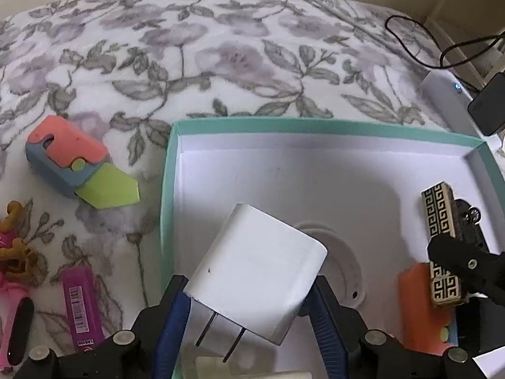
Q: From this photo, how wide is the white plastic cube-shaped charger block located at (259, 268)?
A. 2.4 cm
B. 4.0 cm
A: B
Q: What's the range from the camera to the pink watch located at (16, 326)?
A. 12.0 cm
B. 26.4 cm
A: A
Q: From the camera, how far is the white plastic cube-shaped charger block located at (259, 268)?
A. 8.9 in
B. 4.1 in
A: B
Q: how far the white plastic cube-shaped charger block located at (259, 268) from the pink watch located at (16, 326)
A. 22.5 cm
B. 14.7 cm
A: B
